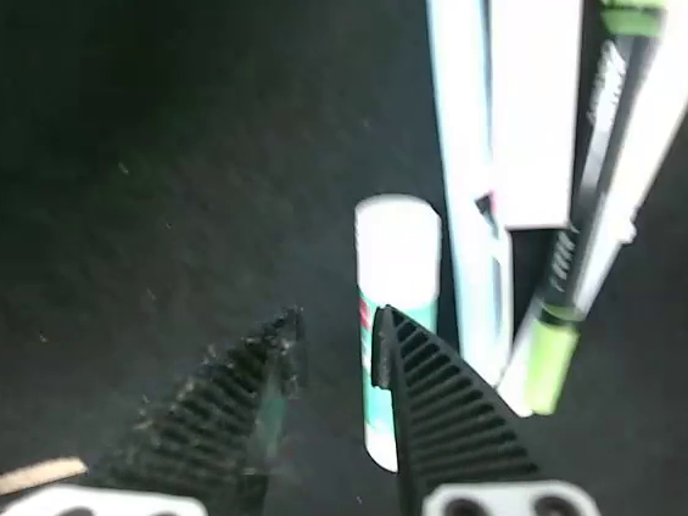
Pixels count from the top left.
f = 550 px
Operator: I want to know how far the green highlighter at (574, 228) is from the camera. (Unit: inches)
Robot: Around 5.7 inches.
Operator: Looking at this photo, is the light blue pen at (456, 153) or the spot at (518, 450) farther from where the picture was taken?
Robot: The light blue pen at (456, 153) is the more distant one.
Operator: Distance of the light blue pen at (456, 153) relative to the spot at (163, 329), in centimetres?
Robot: I get 10.5 centimetres.
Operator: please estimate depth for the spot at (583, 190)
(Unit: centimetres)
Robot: Its depth is about 14.1 centimetres.
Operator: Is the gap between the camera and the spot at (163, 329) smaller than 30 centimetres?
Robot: Yes.
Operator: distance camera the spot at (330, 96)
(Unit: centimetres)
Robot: That's 14.1 centimetres.
